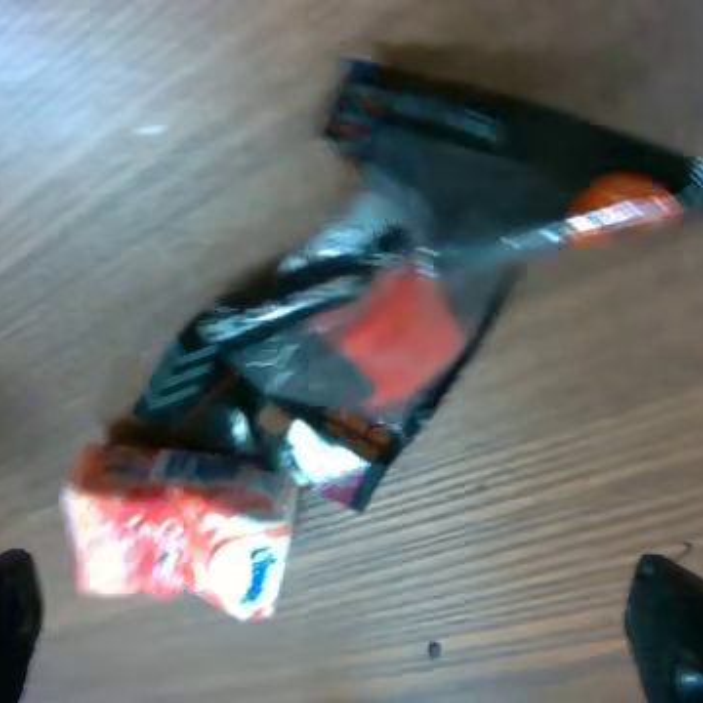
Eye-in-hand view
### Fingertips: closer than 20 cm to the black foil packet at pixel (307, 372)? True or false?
true

